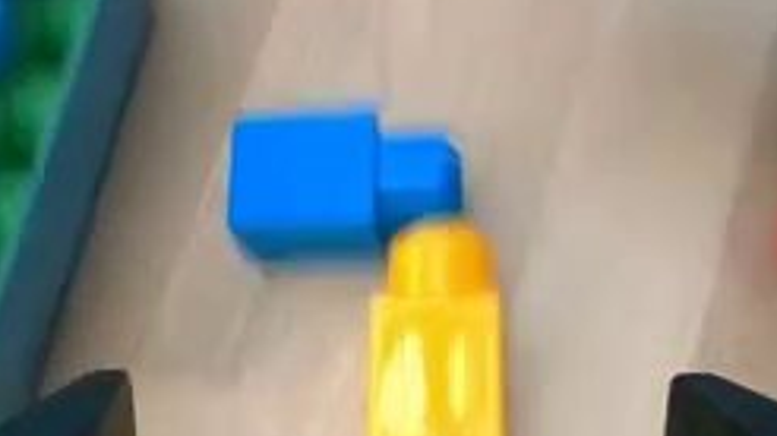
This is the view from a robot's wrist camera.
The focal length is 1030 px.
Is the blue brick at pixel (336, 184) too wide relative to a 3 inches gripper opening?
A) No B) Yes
A
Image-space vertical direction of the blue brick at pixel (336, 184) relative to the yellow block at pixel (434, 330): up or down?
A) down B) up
B
